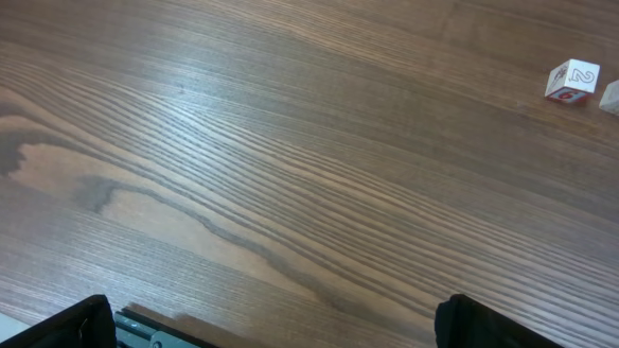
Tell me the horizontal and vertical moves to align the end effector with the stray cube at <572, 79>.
29.5cm right and 2.3cm up in the end effector's frame.
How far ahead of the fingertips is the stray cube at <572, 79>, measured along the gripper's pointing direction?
Roughly 28.8cm.
